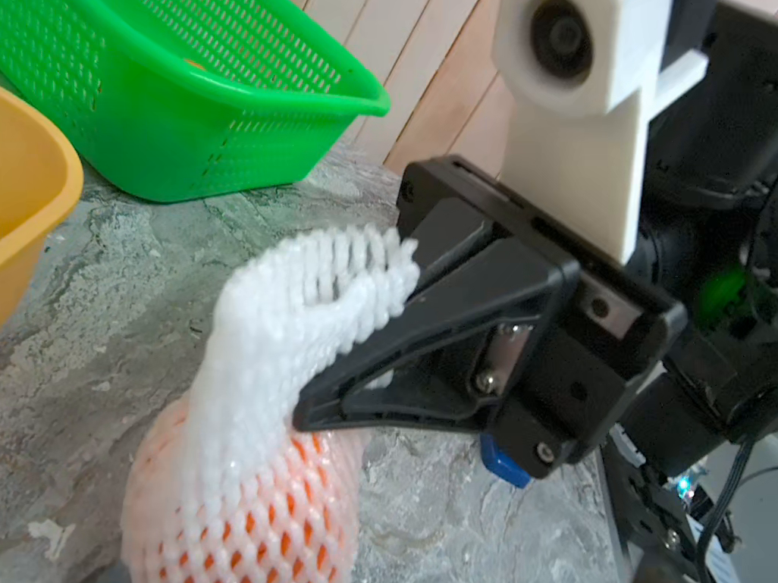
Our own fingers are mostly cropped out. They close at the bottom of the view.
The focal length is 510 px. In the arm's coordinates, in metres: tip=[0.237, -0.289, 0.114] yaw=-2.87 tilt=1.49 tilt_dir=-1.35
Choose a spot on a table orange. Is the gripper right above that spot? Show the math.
Table orange: at (245, 534)
Spot straight below the gripper: below the picture
Offset right in the picture ≈ -0.019 m
Offset up in the picture ≈ 0.023 m
Picture right, in the arm's axes = (cos(yaw), sin(yaw)) = (cos(-2.87), sin(-2.87)) = (-0.963, -0.268)
Picture up, in the arm's axes = (-sin(yaw), cos(yaw)) = (0.268, -0.963)
Move = offset right × picture right + offset up × picture up = -0.019 × (-0.963, -0.268) + 0.023 × (0.268, -0.963) = (0.024, -0.017) m
Goal = tip + move = (0.237, -0.289) + (0.024, -0.017) = (0.261, -0.306) m
Distance to move = √(0.024² + (-0.017)²) = 0.029 m
Lined up (within 0.02 m)? 0.029 ≥ 0.02, so no
